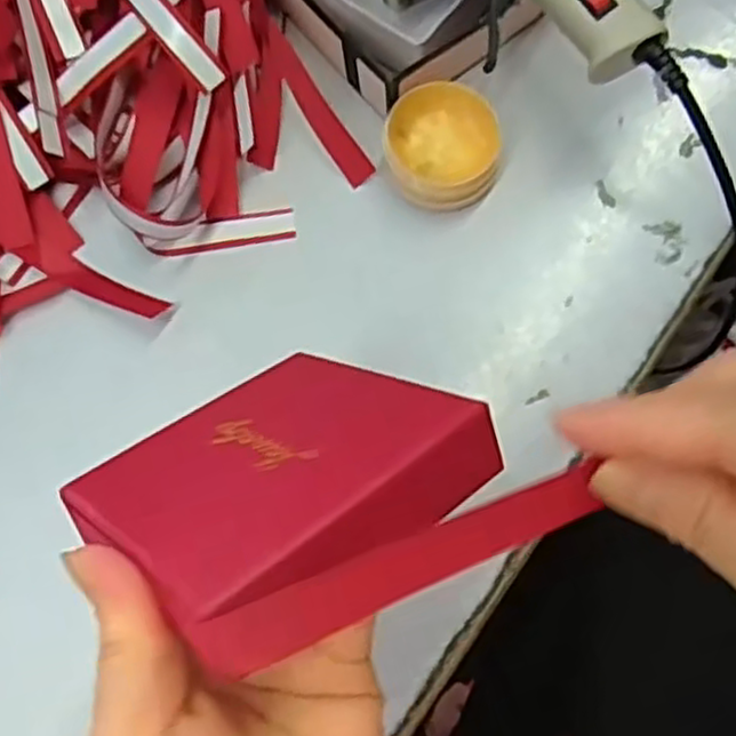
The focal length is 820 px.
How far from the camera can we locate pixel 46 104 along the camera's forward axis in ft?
1.22

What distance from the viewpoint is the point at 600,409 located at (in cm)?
18.9

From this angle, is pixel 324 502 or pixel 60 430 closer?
pixel 324 502

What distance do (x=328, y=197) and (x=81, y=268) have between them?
122 millimetres

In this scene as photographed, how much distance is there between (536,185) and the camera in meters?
0.39

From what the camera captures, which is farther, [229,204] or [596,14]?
[229,204]

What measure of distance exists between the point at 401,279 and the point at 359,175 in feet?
0.18

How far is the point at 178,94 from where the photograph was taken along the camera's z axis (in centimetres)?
38.7

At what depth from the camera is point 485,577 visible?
339 millimetres

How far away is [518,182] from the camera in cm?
39.1

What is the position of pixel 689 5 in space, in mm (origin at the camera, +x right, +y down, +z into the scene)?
(163, -183, 413)

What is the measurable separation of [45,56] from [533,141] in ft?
0.77

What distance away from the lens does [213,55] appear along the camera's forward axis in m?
0.38

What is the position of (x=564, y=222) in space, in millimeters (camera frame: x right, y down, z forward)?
(92, -68, 382)

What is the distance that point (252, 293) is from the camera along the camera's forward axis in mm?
387

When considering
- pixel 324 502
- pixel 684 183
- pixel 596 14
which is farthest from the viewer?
pixel 684 183

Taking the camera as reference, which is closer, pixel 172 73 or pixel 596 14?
pixel 596 14

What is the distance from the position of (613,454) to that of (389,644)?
183mm

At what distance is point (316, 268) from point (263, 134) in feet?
0.24

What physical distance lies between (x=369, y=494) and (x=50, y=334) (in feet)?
0.81

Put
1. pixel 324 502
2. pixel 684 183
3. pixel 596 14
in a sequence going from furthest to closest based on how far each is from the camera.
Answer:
pixel 684 183, pixel 596 14, pixel 324 502

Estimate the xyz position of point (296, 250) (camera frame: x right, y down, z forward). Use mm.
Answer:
(-34, -56, 393)

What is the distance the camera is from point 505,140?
0.40 m
